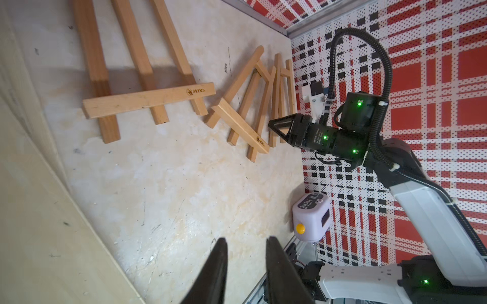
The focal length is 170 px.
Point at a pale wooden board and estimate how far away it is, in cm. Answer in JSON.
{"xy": [99, 107], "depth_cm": 20.0}
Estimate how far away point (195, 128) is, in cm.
34.9
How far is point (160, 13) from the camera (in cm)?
27.3
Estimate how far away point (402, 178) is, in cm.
28.5
